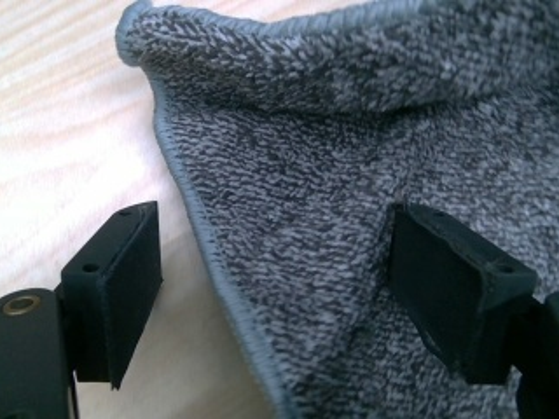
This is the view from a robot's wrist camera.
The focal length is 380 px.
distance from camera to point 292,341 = 8.4 cm.
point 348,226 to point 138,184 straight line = 6.4 cm.
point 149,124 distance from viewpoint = 12.1 cm.
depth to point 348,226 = 9.7 cm.
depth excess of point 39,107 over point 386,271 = 2.2 cm.
